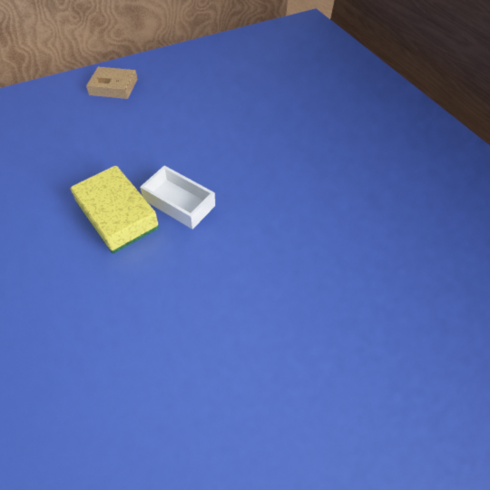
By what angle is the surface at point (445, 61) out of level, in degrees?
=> 90°
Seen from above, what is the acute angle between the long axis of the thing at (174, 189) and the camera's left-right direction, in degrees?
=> 34°
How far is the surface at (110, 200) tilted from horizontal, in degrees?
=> 0°
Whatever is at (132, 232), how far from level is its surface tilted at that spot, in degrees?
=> 90°
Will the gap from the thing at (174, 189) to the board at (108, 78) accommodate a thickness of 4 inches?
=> yep
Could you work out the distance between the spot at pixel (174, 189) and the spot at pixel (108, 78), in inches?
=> 11 inches
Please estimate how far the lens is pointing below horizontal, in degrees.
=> 55°
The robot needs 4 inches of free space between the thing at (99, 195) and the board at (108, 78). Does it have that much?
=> yep
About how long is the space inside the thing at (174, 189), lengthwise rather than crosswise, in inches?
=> 3 inches
